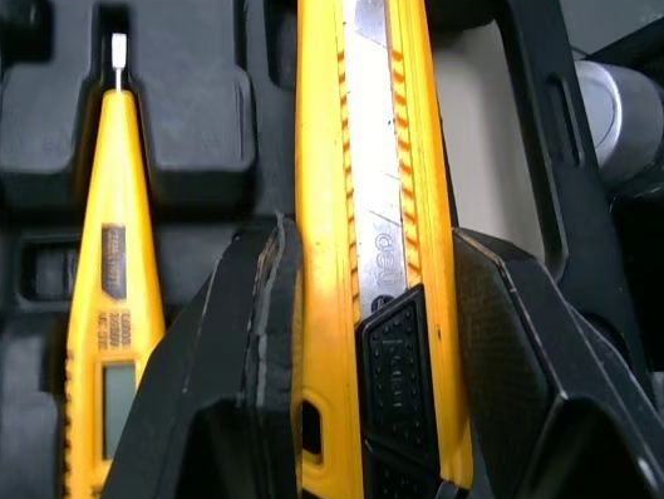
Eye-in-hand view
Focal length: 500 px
The camera sees the knife at (x=374, y=201) at a depth of ten centimetres.
The estimated depth of the yellow tester screwdriver at (x=112, y=316) from the camera is nine centimetres.
Measured from the camera, the closer of the spot at pixel (x=365, y=339) and the spot at pixel (x=173, y=329) is the spot at pixel (x=173, y=329).
